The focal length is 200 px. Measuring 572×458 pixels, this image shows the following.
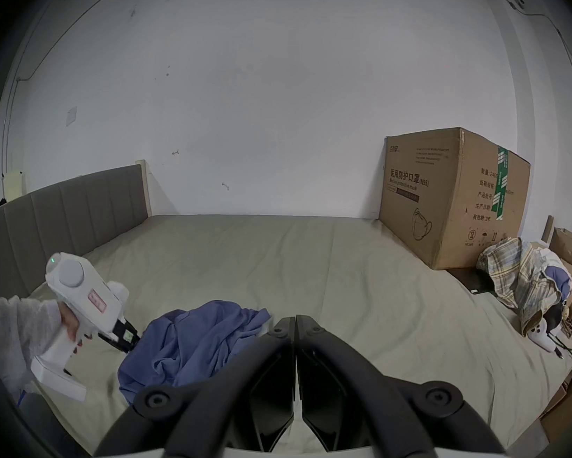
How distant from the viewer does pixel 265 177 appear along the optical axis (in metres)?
1.097

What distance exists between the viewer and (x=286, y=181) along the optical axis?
3.601ft

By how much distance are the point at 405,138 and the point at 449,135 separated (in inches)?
13.00

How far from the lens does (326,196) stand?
111.6cm

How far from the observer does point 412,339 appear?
1.030ft

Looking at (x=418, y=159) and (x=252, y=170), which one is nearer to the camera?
(x=418, y=159)

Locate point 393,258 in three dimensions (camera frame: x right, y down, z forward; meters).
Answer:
(0.391, 0.108, 0.651)

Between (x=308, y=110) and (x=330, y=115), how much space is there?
122 millimetres

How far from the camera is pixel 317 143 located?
1.015m

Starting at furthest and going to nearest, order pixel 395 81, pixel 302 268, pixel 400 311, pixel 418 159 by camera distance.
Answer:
pixel 395 81 → pixel 418 159 → pixel 302 268 → pixel 400 311

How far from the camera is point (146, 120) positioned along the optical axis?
0.980 meters

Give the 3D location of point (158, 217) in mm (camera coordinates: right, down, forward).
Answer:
(-826, -74, 1125)

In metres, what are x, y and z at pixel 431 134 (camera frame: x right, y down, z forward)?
(0.544, -0.366, 0.564)

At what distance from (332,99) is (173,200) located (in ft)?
3.733

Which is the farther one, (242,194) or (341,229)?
(242,194)

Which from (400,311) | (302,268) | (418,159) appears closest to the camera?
(400,311)

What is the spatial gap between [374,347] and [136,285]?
642 mm

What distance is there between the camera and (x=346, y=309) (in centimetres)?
42.2

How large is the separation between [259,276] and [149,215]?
108.6 centimetres

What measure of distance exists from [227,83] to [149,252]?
96.8cm

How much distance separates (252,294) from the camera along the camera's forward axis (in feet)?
1.567

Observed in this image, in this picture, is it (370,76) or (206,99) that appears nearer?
(370,76)

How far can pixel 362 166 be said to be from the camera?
104.3 cm
